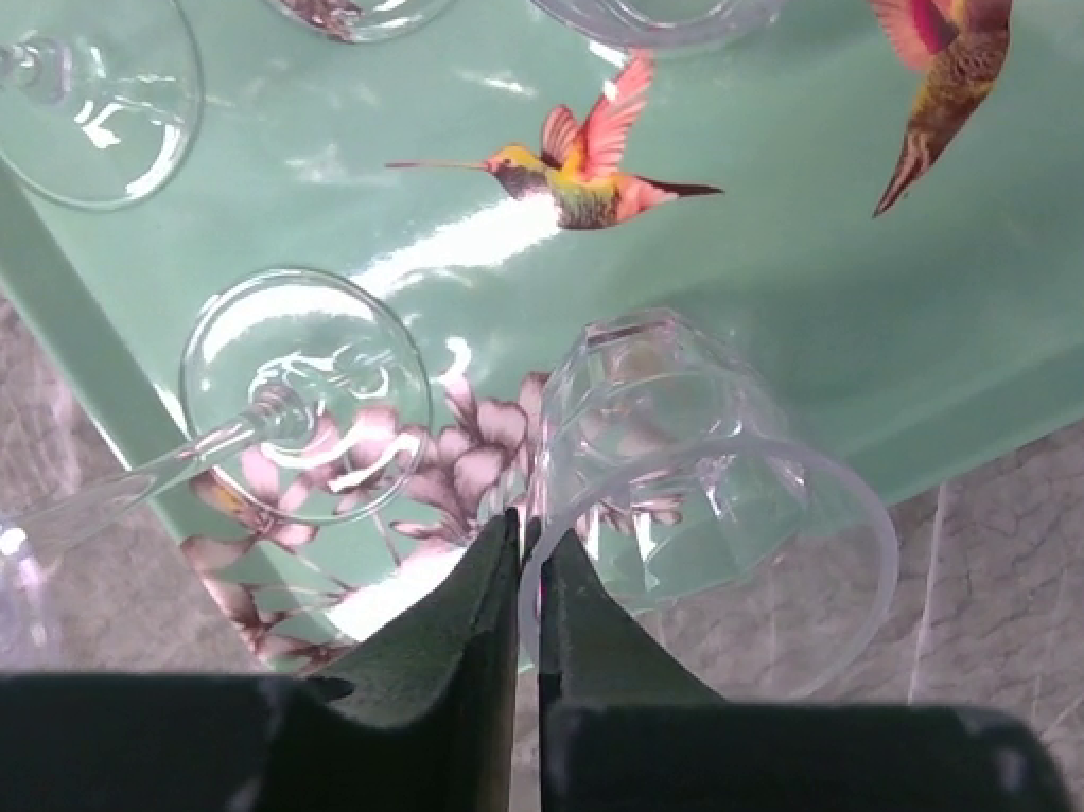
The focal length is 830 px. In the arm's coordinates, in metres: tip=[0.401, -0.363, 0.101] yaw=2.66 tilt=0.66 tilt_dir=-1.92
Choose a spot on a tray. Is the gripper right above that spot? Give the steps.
Tray: at (1065, 266)
Where the gripper would land: (582, 436)
Offset right in the picture ~ 0.117 m
Offset up in the picture ~ 0.048 m
Picture right, in the arm's axes = (cos(yaw), sin(yaw)) = (cos(2.66), sin(2.66)) = (-0.886, 0.463)
Picture up, in the arm's axes = (-sin(yaw), cos(yaw)) = (-0.463, -0.886)
Move = offset right * picture right + offset up * picture up = 0.117 * (-0.886, 0.463) + 0.048 * (-0.463, -0.886) = (-0.126, 0.012) m
New position = tip + move = (0.401, -0.363) + (-0.126, 0.012) = (0.275, -0.351) m
Distance to move = sqrt((-0.126)**2 + 0.012**2) = 0.127 m
Lined up (within 0.02 m)? 0.127 >= 0.02, so no
